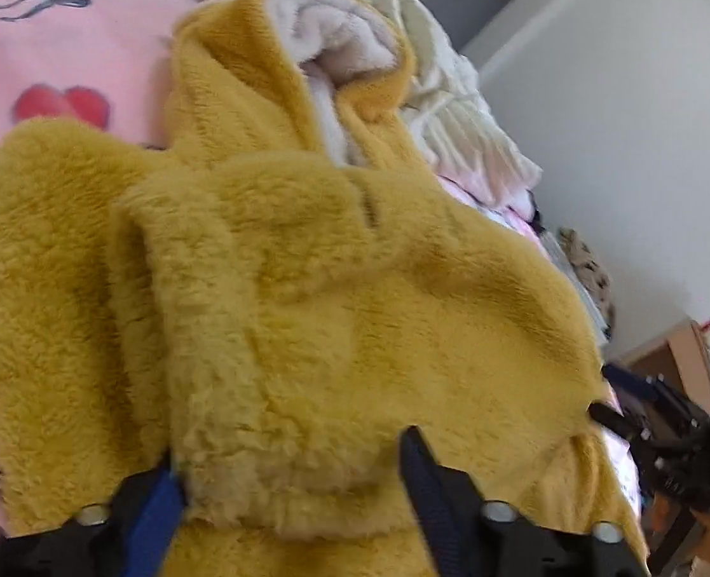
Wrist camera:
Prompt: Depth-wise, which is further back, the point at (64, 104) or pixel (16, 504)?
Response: The point at (64, 104)

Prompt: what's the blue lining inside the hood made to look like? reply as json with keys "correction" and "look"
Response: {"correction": "the lining isn't blue, it's whitish", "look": "soft and fluffy"}

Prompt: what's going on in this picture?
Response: a fuzzy yellow hooded garment is lying partly folded on a pink patterned surface, with dark gripper fingers reaching in at the bottom and right.

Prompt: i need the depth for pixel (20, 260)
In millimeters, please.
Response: 89 millimeters

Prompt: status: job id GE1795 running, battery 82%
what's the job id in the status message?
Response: the job id is GE1795.

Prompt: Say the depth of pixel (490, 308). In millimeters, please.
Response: 224 millimeters

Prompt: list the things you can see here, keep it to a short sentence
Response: a fuzzy yellow hooded garment, a pink cloth with a red heart print, a crumpled cream cloth, dark gripper fingers, a brown box-like object and a pale wall.

